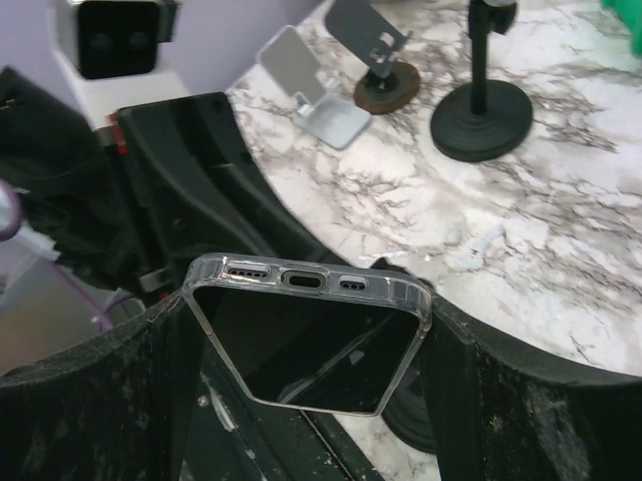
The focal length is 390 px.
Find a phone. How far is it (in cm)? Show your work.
Position in the image: (311, 336)
Edge pixels: (201, 324), (418, 348)
Apparent span = √((418 - 201)² + (348 - 324)²) = 218 px
Physical span ≈ 7.2 cm
Distance from the camera = focal length × physical span / apparent span = 390 × 7.2 / 218 = 12.9 cm
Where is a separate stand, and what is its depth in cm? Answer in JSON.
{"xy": [483, 119], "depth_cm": 43.4}
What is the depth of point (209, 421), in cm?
41.2
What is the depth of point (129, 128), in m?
0.180
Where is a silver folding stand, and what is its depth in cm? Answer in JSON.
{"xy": [331, 119], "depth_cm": 54.2}
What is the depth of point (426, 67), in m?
0.532
